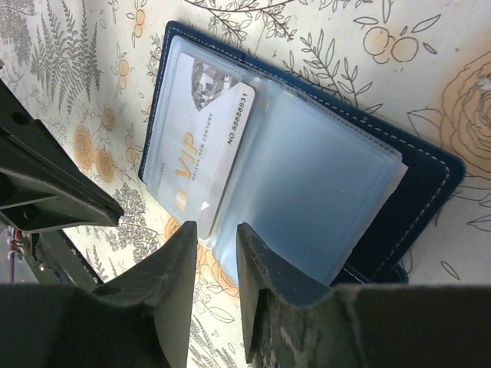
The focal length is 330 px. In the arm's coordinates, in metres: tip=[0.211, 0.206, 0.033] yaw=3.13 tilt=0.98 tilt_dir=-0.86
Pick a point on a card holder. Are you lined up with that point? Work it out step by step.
Card holder: pixel (430, 180)
Going straight down, the gripper lands at: (255, 215)
Gap right in the picture ≈ 0.076 m
Gap up in the picture ≈ 0.028 m
Picture right, in the arm's axes = (cos(yaw), sin(yaw)) = (cos(3.13), sin(3.13)) = (-1.000, 0.012)
Picture up, in the arm's axes = (-sin(yaw), cos(yaw)) = (-0.012, -1.000)
Move = gap right · picture right + gap up · picture up = 0.076 · (-1.000, 0.012) + 0.028 · (-0.012, -1.000) = (-0.076, -0.027) m
Goal = tip + move = (0.211, 0.206) + (-0.076, -0.027) = (0.135, 0.179) m
Length of the move = √((-0.076)² + (-0.027)²) = 0.081 m
Lined up (within 0.02 m)? 0.081 ≥ 0.02, so no
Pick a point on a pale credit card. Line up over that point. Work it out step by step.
Pale credit card: pixel (211, 99)
Going straight down, the gripper lands at: (255, 215)
Gap right in the picture ≈ -0.016 m
Gap up in the picture ≈ 0.057 m
Picture right, in the arm's axes = (cos(yaw), sin(yaw)) = (cos(3.13), sin(3.13)) = (-1.000, 0.012)
Picture up, in the arm's axes = (-sin(yaw), cos(yaw)) = (-0.012, -1.000)
Move = gap right · picture right + gap up · picture up = -0.016 · (-1.000, 0.012) + 0.057 · (-0.012, -1.000) = (0.015, -0.057) m
Goal = tip + move = (0.211, 0.206) + (0.015, -0.057) = (0.226, 0.149) m
Length of the move = √(0.015² + (-0.057)²) = 0.059 m
Already lined up (within 0.02 m)? 0.059 ≥ 0.02, so no
